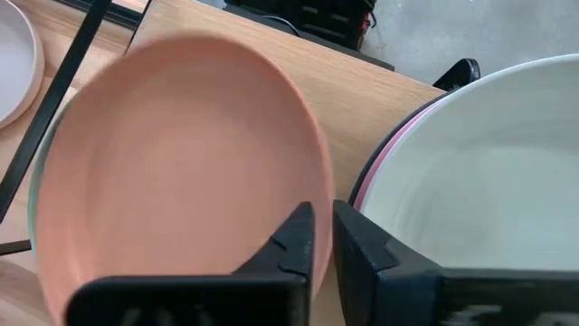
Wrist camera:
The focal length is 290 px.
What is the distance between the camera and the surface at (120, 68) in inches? 6.4 in.
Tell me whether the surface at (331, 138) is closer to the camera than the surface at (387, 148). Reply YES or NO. NO.
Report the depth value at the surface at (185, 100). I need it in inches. 6.6 in.
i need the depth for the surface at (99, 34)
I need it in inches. 14.7 in.
